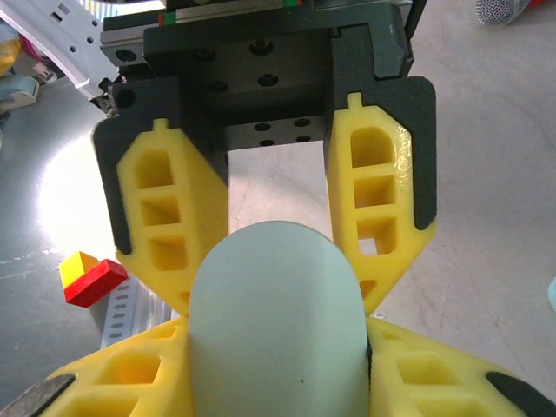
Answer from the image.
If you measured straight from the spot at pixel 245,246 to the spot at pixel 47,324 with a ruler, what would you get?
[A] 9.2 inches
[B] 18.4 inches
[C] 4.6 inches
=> B
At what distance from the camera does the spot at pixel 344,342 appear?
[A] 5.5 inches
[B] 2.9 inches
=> B
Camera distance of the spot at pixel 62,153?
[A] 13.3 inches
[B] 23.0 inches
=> B
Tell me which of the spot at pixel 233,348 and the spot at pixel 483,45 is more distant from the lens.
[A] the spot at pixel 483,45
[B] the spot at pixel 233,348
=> A
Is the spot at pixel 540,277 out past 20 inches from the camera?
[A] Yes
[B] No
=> B
